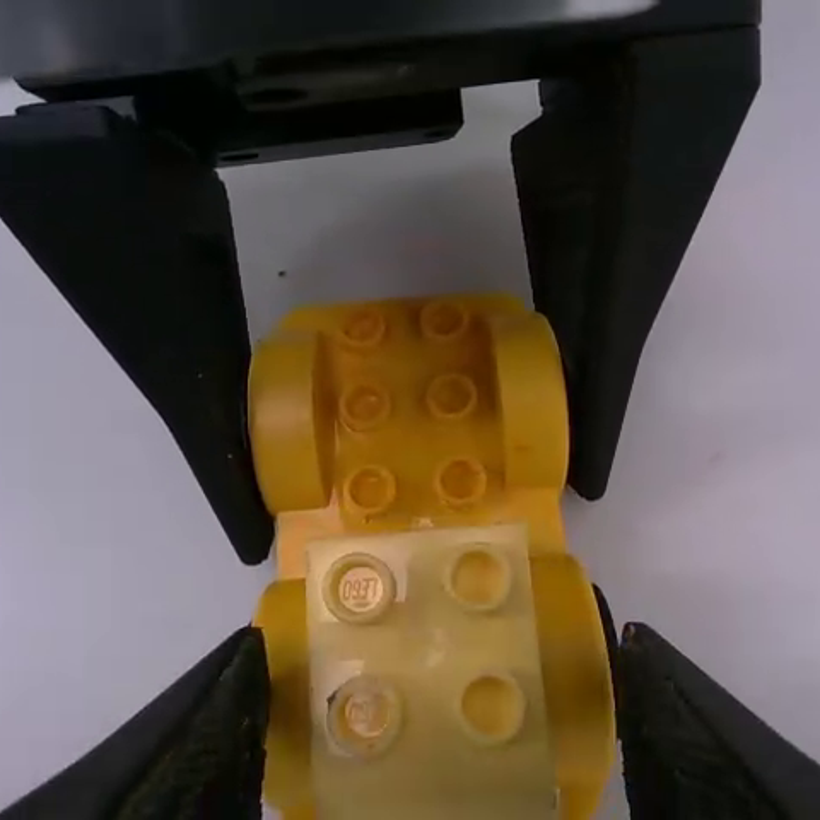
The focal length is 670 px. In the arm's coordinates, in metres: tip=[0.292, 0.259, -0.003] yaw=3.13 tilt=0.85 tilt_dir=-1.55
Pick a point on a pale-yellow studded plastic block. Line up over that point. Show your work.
Pale-yellow studded plastic block: at (429, 721)
Spot straight below the gripper: (446, 663)
Error right in the picture ≈ -0.002 m
Error up in the picture ≈ -0.007 m
Picture right, in the arm's axes = (cos(yaw), sin(yaw)) = (cos(3.13), sin(3.13)) = (-1.000, 0.012)
Picture up, in the arm's axes = (-sin(yaw), cos(yaw)) = (-0.012, -1.000)
Move = error right * picture right + error up * picture up = -0.002 * (-1.000, 0.012) + (-0.007) * (-0.012, -1.000) = (0.002, 0.007) m
New position = tip + move = (0.292, 0.259) + (0.002, 0.007) = (0.294, 0.266) m
Length of the move = sqrt(0.002^2 + 0.007^2) = 0.007 m
Lined up before the move (within 0.02 m)? 0.007 < 0.02, so yes
